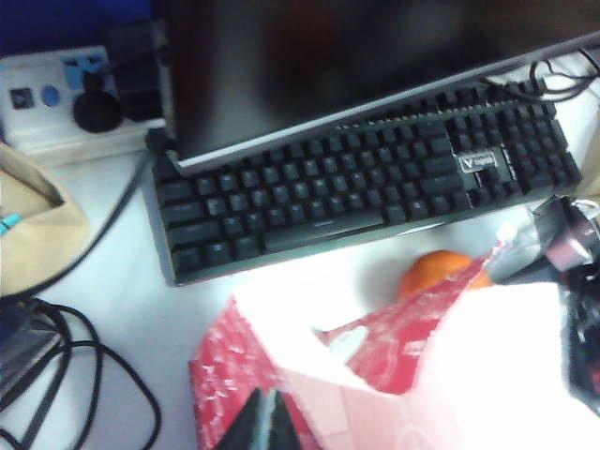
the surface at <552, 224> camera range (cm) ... 34.5
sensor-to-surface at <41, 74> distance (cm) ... 36.2
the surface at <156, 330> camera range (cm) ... 34.7
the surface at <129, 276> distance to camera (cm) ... 35.6
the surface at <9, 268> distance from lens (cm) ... 31.4
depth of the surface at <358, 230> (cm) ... 38.9
